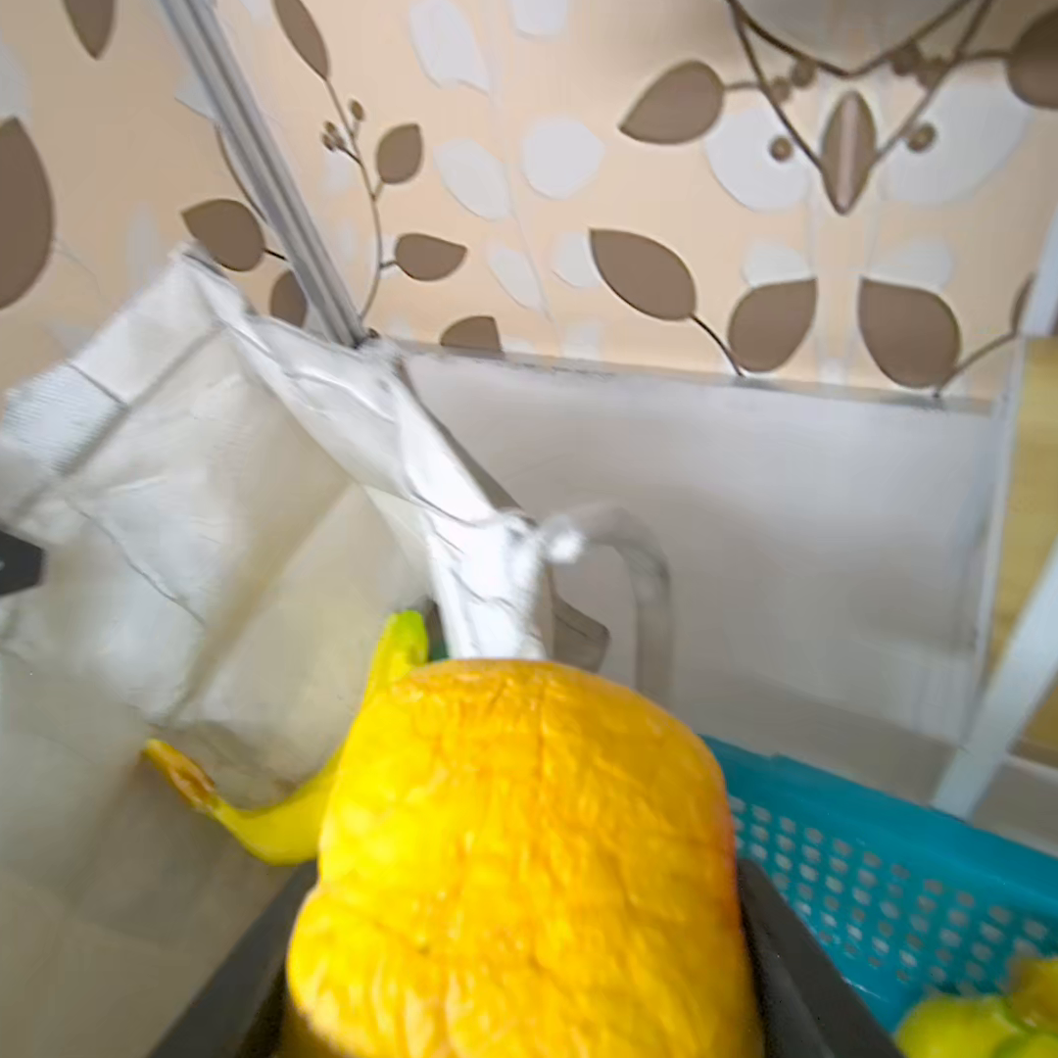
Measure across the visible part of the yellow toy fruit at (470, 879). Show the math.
Real size ≈ 4.7 cm
Edge pixels: (319, 879), (737, 879)
Size in pixels = 737 - 319 = 418 px
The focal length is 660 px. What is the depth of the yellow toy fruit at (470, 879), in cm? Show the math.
Depth = focal length × real size / size in pixels = 660 × 4.7 / 418 = 7.4 cm
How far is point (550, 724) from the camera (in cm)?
7.7
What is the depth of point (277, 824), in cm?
33.3
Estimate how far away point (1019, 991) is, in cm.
21.6
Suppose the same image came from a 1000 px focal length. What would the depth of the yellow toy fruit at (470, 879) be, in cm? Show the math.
Depth = focal length × real size / size in pixels = 1000 × 4.7 / 418 = 11.2 cm
